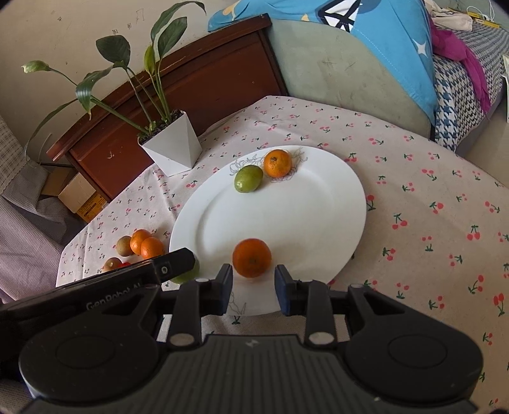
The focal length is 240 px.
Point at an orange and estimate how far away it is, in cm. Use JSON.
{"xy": [252, 258], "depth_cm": 17.3}
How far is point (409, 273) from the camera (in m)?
0.148
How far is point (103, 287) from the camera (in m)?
0.086
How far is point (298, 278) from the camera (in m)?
0.178
